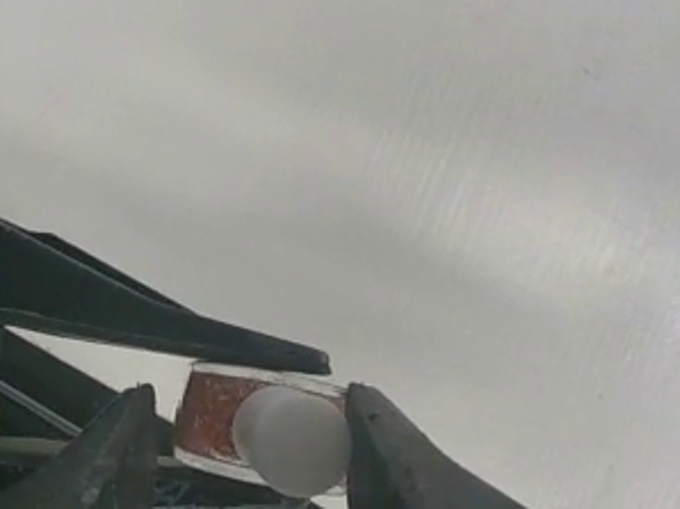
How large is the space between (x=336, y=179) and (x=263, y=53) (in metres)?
0.073

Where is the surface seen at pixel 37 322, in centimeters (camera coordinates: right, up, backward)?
(-5.4, -1.2, -15.6)

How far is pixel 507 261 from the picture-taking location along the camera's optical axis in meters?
0.393

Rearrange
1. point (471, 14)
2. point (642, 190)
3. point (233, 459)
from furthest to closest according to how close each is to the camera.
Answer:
1. point (471, 14)
2. point (642, 190)
3. point (233, 459)

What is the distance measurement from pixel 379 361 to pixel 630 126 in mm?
146

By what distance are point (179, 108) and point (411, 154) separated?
0.124 meters

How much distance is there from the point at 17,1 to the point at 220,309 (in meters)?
0.212

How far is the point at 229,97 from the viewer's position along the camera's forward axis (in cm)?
44.0

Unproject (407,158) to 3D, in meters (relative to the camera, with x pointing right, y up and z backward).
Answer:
(0.029, 0.043, -0.409)

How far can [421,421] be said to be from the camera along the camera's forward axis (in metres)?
0.405

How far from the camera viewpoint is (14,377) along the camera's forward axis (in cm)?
48.4

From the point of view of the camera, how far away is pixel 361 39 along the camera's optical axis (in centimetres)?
41.8

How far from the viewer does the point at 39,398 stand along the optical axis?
0.478 meters

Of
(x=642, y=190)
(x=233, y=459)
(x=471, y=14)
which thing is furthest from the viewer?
(x=471, y=14)

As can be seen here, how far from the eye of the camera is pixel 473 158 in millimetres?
399

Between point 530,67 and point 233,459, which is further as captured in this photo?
point 530,67

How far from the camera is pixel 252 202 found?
0.435m

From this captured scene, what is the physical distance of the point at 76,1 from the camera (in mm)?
473

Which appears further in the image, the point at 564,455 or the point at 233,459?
the point at 564,455

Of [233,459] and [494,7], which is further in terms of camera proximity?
[494,7]

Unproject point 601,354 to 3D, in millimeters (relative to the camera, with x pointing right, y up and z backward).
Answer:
(108, -42, -379)

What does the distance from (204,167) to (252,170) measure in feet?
0.087

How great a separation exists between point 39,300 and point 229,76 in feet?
0.999
